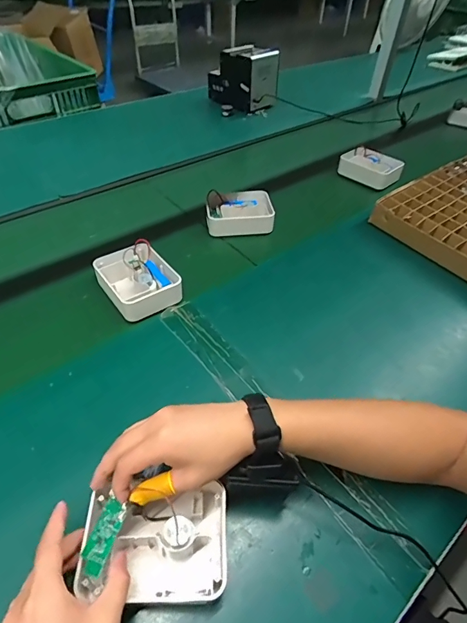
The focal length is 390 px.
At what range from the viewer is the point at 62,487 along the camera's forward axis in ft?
1.441

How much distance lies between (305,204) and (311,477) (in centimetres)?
52.0

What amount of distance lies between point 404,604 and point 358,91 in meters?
1.410

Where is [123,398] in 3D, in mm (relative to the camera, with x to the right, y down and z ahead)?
(-139, 109, 495)

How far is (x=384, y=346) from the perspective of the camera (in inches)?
23.43

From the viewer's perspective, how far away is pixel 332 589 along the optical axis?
0.375 m

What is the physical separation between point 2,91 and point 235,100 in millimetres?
632

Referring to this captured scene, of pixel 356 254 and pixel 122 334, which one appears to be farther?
pixel 356 254

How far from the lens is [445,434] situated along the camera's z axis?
0.377m

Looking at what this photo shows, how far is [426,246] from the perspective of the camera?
2.303 feet

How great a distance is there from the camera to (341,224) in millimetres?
770

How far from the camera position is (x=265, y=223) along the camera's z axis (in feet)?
2.436

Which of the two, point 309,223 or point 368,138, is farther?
point 368,138

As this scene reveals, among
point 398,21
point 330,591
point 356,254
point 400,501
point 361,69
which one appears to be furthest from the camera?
point 361,69

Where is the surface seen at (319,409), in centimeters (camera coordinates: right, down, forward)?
(8.7, 9.9, 39.9)

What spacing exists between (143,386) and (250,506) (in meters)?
0.194

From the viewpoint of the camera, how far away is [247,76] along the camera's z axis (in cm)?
109.9

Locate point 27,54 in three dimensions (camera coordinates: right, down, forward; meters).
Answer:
(-0.729, -0.909, 1.388)

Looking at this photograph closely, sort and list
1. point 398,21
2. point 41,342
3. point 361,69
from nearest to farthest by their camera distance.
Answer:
point 41,342 → point 398,21 → point 361,69

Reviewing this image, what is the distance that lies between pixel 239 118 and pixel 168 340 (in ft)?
2.886

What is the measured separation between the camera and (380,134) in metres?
1.247

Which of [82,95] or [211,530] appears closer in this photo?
[211,530]

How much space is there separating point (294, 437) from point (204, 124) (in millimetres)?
1053
